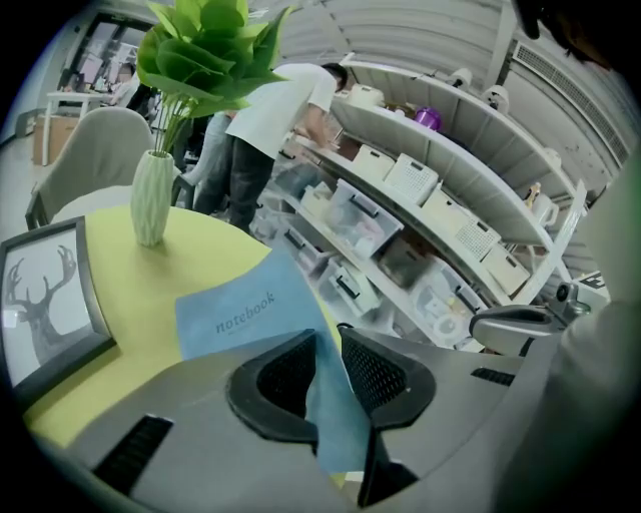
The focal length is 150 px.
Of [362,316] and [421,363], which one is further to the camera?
[362,316]

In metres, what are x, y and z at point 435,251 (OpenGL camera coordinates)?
(0.993, 0.029, -1.196)

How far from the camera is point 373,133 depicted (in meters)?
1.076

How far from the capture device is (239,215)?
2.542 ft

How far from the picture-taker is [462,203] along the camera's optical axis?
3.249ft

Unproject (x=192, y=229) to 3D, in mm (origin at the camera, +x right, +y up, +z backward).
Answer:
(-239, 46, -221)

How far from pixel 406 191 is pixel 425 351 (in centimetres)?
90.4

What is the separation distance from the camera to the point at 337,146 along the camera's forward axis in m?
1.236

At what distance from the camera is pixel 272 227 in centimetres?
112.3

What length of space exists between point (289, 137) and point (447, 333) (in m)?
1.746

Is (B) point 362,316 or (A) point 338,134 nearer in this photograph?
(B) point 362,316

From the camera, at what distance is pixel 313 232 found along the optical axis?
110.5 cm

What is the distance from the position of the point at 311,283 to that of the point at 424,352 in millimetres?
1096

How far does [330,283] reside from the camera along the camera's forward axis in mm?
1029

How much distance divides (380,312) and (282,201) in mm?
1349

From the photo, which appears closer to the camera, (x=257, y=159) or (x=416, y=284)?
(x=257, y=159)

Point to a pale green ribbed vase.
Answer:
(152, 197)

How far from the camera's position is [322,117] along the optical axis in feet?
2.165
